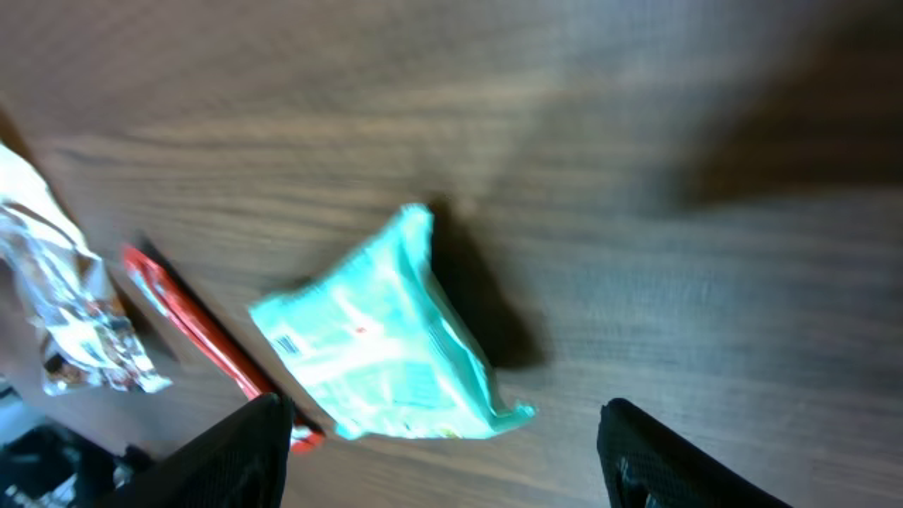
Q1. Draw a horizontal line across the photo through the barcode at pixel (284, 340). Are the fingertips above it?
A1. No.

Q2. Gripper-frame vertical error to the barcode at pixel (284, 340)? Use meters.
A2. It's 0.042 m down.

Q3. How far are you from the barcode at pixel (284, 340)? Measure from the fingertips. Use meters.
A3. Approximately 0.119 m.

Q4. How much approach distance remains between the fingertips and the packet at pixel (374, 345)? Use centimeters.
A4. Looks like 6.1 cm.

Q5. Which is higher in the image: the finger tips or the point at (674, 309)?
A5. In the image, the point at (674, 309) appears higher than the finger tips.

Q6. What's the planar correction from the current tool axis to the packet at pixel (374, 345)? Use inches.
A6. It's 1.0 in to the left and 1.0 in down in the gripper's frame.

